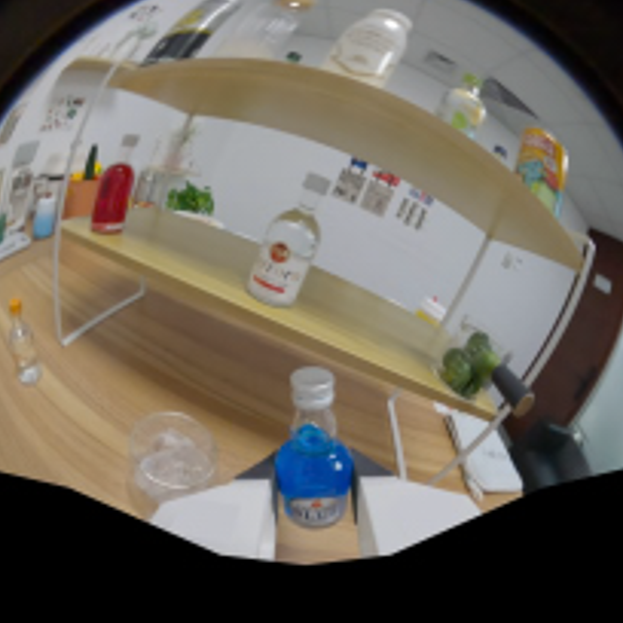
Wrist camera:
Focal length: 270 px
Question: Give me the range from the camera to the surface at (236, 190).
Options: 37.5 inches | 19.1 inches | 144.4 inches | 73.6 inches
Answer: 73.6 inches

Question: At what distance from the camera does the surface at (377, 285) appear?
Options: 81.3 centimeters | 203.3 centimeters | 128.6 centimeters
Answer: 203.3 centimeters

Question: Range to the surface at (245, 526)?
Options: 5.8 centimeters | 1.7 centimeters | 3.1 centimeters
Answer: 5.8 centimeters

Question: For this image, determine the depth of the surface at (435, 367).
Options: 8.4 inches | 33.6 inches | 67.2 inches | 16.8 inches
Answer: 8.4 inches

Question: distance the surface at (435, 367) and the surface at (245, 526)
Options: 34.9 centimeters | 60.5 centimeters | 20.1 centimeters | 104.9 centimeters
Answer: 20.1 centimeters

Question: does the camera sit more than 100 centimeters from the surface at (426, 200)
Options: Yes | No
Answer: Yes

